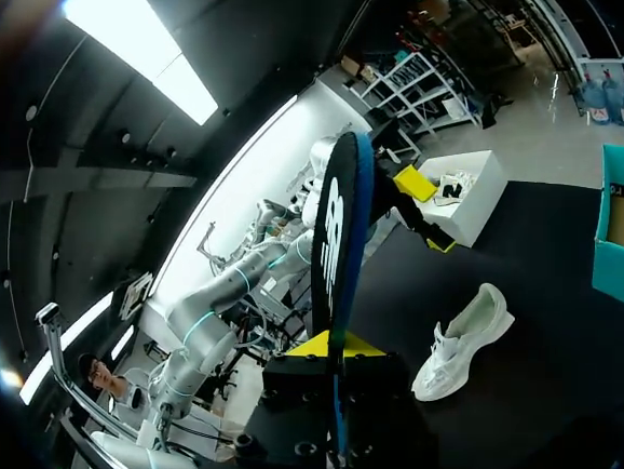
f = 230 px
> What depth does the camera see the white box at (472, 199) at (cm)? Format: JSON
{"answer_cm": 52.1}
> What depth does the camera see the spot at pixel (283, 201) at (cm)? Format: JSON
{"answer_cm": 472.6}
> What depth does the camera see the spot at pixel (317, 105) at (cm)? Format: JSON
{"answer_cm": 450.6}
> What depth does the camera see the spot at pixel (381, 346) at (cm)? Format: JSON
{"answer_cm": 61.0}
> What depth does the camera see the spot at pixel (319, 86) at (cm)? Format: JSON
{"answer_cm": 443.2}
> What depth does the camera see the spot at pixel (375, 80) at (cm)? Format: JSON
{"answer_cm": 364.2}
